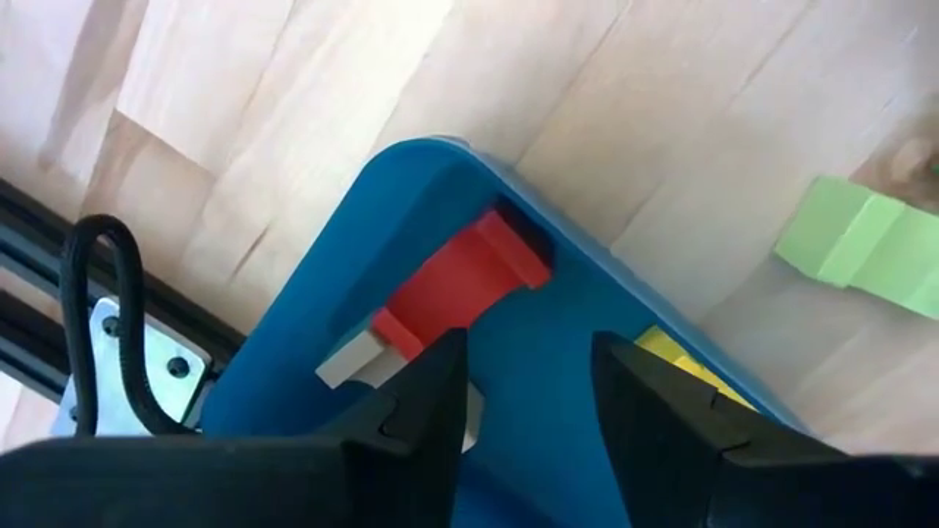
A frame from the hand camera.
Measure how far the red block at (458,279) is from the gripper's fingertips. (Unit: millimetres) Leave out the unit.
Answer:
62
